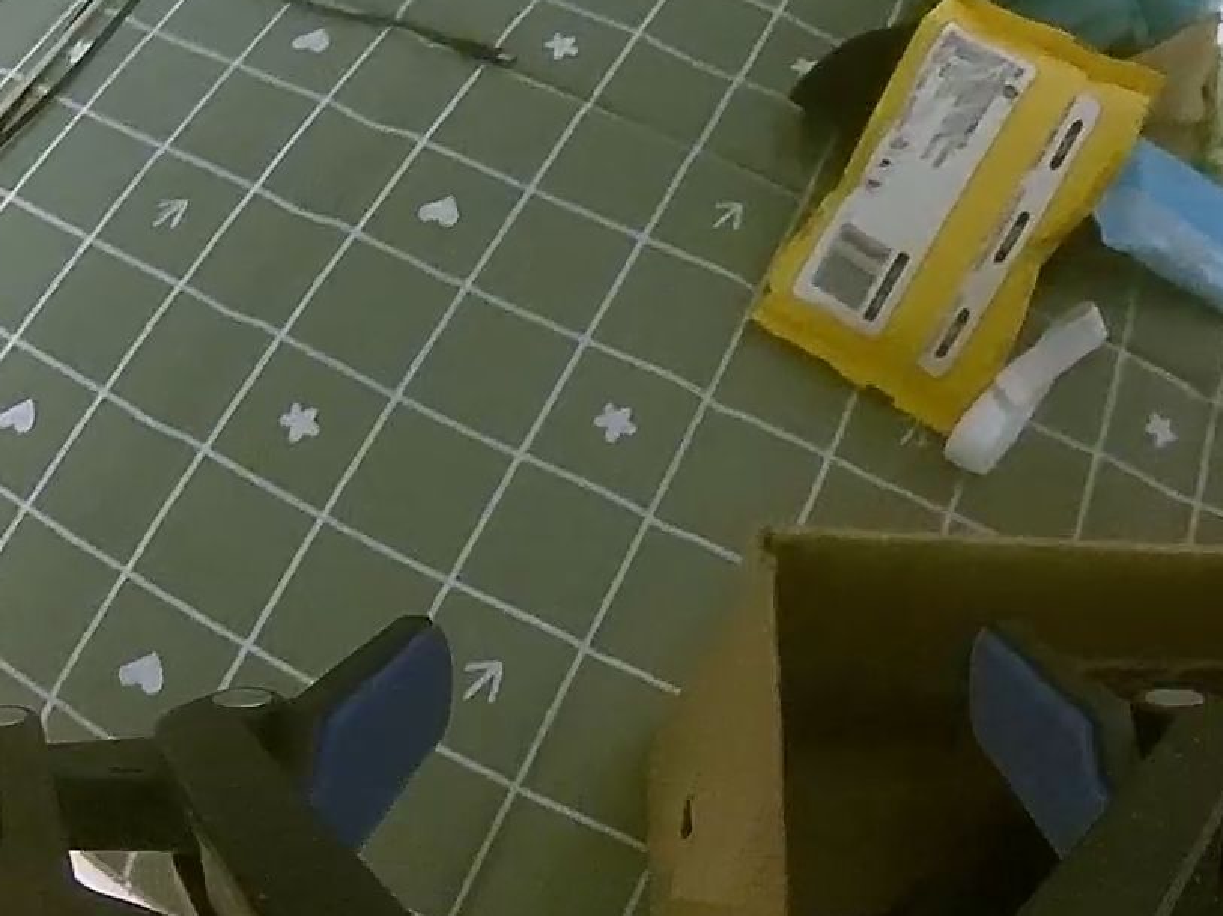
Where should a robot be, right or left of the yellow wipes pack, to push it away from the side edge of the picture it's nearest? right
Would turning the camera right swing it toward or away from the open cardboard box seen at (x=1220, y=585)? toward
